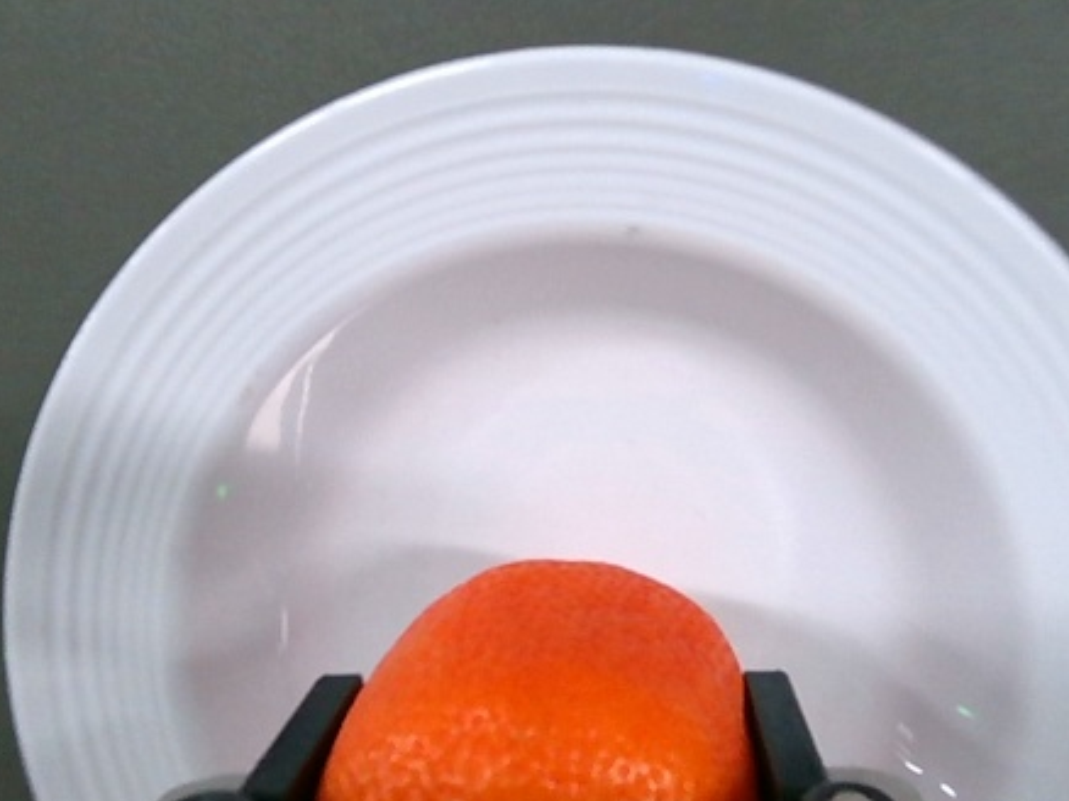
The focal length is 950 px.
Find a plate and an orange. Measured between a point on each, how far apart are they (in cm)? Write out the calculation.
Plate: at (660, 313), depth ~ 18.3 cm
Orange: at (540, 797), depth ~ 11.0 cm
Gap in the image plane ~ 6.5 cm
Depth gap = 18.3 - 11.0 = 7.3 cm
Total distance = sqrt(gap in the image plane**2 + depth gap**2) = sqrt(6.5**2 + 7.3**2) = 9.8 cm
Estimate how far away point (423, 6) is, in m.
0.192
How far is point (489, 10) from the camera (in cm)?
19.2
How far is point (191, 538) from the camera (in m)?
0.180
